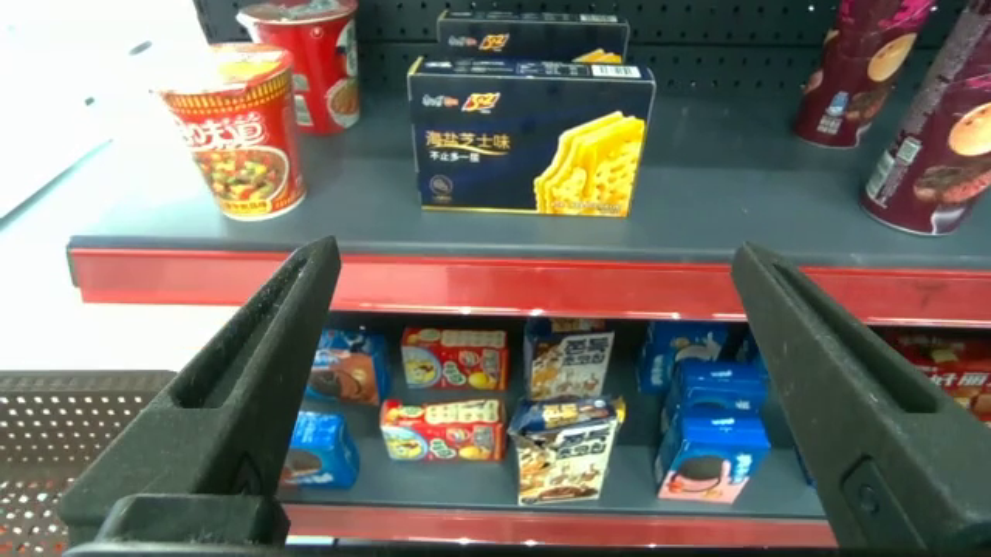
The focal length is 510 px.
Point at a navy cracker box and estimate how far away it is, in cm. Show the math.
Location: (531, 138)
Edge pixels: (412, 132), (645, 142)
Span in pixels = √((645 - 412)² + (142 - 132)²) = 233 px
Actual span ≈ 15.5 cm
Depth = focal length · actual span / span in pixels = 510 · 15.5 / 233 = 33.9 cm
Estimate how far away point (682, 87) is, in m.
0.551
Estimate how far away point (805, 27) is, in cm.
51.1
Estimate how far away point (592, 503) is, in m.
0.609
